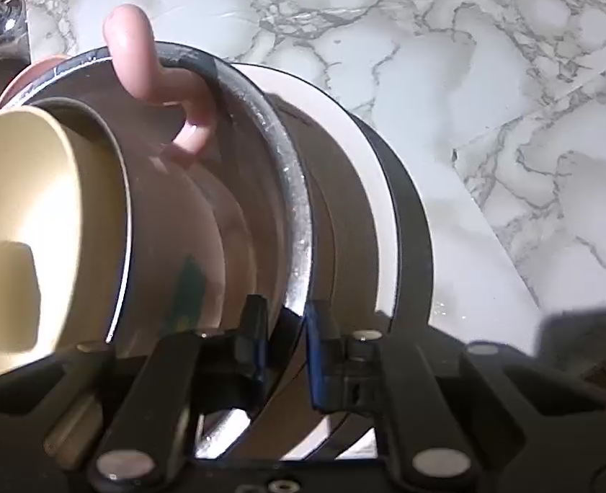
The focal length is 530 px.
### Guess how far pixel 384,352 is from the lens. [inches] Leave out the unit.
3.7

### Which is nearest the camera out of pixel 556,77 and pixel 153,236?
pixel 153,236

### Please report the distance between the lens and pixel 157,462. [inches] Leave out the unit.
2.3

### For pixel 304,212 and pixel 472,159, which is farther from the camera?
pixel 472,159

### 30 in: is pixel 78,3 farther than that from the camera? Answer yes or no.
No

